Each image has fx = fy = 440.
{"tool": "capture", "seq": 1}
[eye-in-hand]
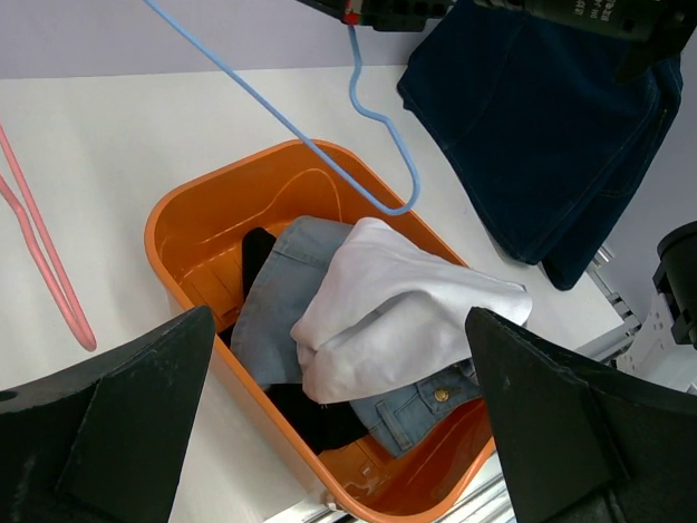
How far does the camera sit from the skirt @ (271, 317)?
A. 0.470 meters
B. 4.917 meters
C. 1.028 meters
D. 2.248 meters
A
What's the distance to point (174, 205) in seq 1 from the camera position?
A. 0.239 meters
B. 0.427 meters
B
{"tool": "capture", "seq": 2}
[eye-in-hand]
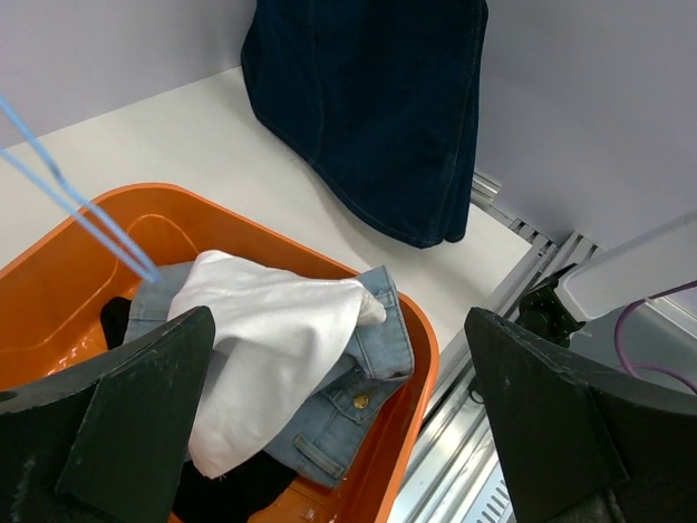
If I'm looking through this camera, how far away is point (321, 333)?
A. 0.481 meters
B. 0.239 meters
B
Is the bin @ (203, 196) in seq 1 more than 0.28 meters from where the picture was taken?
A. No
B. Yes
B
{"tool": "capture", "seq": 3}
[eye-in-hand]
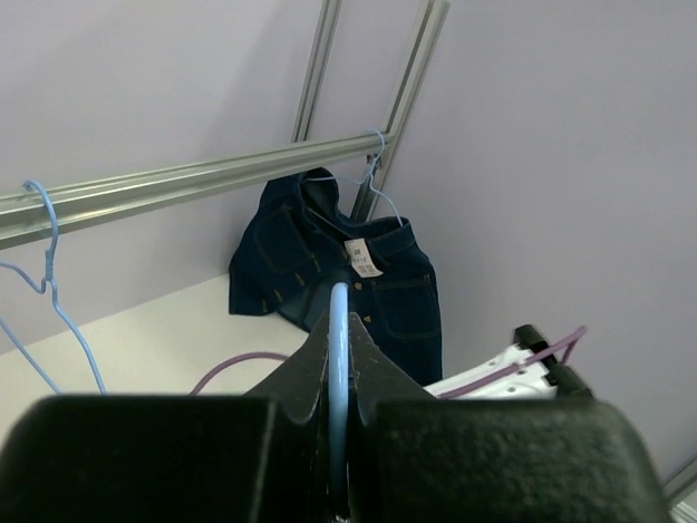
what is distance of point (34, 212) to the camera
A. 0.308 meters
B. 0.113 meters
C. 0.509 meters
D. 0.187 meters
A
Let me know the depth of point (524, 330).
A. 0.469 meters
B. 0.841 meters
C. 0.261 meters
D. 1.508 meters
A
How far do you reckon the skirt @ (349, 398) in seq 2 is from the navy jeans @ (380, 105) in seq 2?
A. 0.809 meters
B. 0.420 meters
B
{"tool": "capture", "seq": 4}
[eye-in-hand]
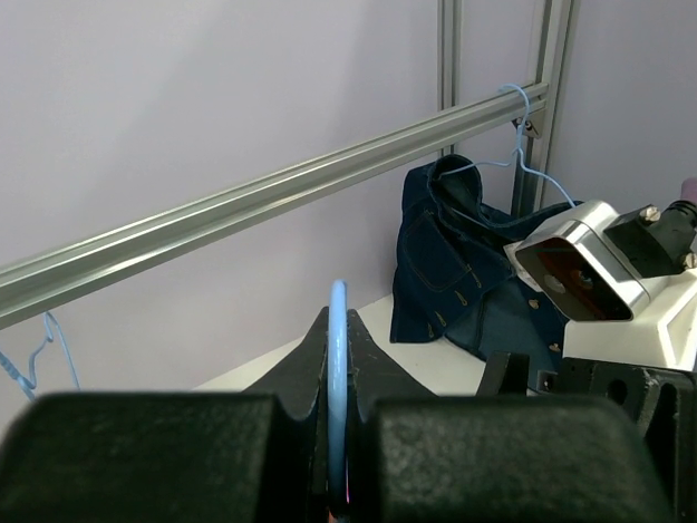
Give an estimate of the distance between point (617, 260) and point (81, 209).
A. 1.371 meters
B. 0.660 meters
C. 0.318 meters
B
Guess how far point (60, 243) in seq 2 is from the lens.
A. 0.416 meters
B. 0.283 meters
A
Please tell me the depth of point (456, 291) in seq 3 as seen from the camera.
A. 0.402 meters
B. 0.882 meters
B
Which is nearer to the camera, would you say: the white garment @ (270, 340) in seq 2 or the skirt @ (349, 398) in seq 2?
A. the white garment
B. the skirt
A
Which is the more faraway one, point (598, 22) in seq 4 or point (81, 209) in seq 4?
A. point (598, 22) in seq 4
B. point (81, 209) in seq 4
B
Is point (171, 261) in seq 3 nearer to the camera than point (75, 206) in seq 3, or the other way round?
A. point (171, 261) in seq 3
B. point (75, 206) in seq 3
B
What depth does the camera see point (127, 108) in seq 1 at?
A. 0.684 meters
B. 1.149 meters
A
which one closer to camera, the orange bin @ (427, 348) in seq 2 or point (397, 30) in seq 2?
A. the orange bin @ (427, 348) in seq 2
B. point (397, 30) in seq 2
A
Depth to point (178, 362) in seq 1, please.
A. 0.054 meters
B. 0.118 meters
B
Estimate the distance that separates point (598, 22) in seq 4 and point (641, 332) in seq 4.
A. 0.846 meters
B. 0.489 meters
B
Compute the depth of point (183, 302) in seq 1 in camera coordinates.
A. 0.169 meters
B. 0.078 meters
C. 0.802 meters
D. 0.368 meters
D
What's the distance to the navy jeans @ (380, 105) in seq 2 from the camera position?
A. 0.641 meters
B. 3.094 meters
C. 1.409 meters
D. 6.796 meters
A
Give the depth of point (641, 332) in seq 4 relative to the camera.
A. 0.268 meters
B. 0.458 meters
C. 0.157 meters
C
